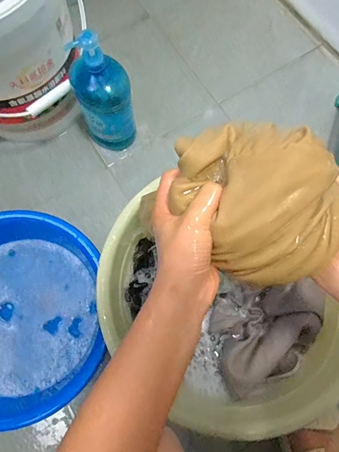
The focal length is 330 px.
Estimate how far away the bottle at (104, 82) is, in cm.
61.5
